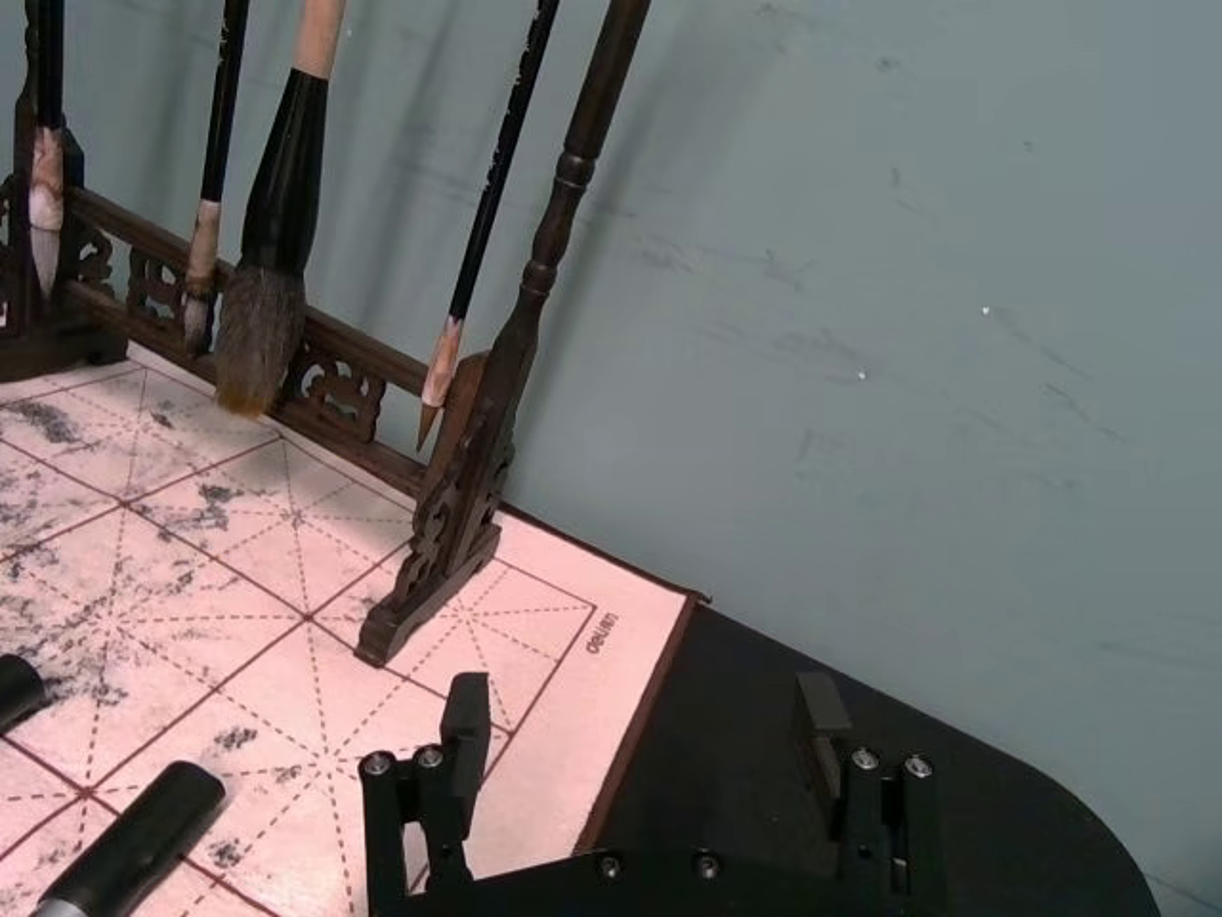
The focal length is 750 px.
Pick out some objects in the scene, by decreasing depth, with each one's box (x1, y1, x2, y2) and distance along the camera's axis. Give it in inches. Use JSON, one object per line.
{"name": "wooden brush stand", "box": [0, 0, 649, 665], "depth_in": 17.3}
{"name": "calligraphy brush", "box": [29, 0, 65, 298], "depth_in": 12.8}
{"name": "calligraphy brush", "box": [183, 0, 250, 355], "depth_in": 12.6}
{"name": "white calligraphy practice mat", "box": [0, 346, 689, 917], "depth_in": 12.0}
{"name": "calligraphy brush", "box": [216, 0, 346, 416], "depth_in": 11.6}

